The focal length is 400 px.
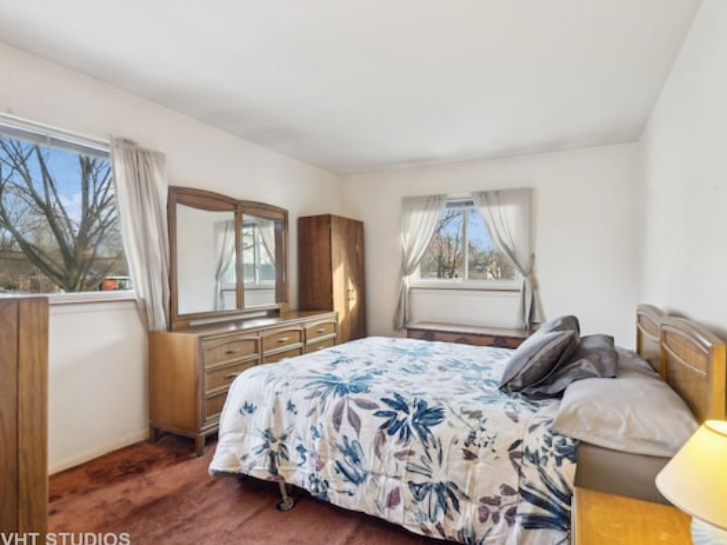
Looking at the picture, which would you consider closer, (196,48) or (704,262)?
(704,262)

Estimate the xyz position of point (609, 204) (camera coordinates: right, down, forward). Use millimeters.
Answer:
(2472, -679, 3986)

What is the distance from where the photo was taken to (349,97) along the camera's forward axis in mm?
3022

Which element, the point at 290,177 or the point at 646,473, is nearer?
the point at 646,473

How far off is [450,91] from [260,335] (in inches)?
94.5

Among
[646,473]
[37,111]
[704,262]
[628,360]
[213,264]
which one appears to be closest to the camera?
[646,473]

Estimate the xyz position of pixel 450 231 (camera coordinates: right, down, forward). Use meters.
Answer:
(1.06, -0.50, 4.86)

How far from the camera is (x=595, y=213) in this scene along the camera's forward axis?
405 centimetres

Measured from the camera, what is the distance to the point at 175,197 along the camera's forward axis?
323cm

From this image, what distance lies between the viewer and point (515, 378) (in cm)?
194

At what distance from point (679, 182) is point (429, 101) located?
1.73 m

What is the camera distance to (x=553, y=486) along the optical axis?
149cm

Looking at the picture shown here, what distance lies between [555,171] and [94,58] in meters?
4.07

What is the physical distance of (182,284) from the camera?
330 centimetres

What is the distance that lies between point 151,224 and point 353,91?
1770 mm

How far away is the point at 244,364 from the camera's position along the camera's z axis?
10.6 ft

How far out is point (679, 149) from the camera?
7.09 feet

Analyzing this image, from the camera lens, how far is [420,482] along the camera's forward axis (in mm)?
1758

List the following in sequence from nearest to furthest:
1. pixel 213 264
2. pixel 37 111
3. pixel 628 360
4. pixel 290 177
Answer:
pixel 628 360, pixel 37 111, pixel 213 264, pixel 290 177

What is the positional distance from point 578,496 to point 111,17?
293cm

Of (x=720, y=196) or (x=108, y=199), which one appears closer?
(x=720, y=196)

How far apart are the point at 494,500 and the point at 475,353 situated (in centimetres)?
135

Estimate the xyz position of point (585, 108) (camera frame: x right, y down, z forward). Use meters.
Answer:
(1.75, -1.29, 3.13)
